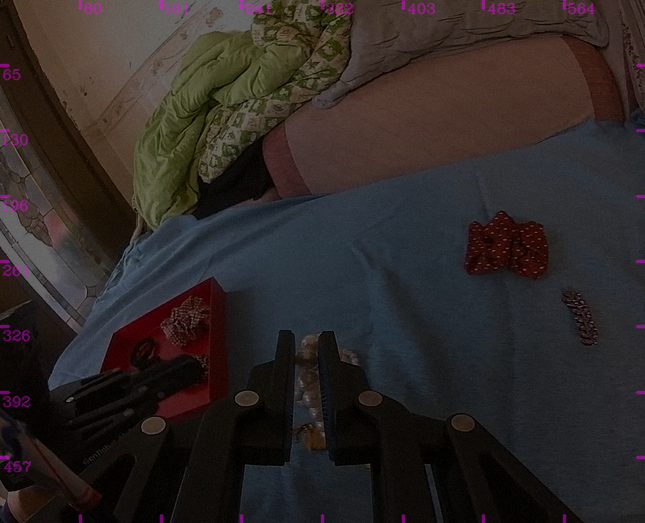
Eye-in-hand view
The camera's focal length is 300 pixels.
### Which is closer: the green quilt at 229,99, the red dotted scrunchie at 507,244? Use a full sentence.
When the green quilt at 229,99 and the red dotted scrunchie at 507,244 are compared by distance to the camera, the closer is the red dotted scrunchie.

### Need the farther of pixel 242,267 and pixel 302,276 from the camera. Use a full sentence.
Checking pixel 242,267 against pixel 302,276, the farther from the camera turns out to be pixel 242,267.

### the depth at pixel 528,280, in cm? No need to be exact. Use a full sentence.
The camera is separated from pixel 528,280 by 24 cm.

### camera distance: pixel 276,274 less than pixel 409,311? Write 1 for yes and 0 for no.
0

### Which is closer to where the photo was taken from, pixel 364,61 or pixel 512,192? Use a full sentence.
For pixel 364,61 versus pixel 512,192, closer to the camera is pixel 512,192.

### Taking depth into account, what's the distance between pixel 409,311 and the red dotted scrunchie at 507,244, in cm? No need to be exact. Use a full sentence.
The vector from pixel 409,311 to the red dotted scrunchie at 507,244 has a length of 11 cm.

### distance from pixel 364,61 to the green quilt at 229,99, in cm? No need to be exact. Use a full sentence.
The green quilt at 229,99 lies at a distance from pixel 364,61 of about 34 cm.

